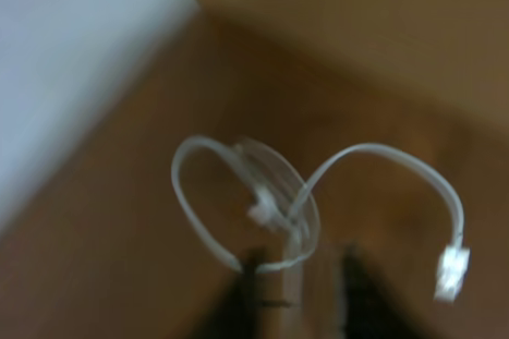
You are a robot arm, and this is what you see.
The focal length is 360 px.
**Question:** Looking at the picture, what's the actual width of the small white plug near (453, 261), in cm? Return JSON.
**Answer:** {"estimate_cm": 1.9}

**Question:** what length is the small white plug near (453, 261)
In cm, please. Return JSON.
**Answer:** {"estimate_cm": 4.2}

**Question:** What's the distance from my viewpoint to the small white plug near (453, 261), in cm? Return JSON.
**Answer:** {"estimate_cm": 27.9}

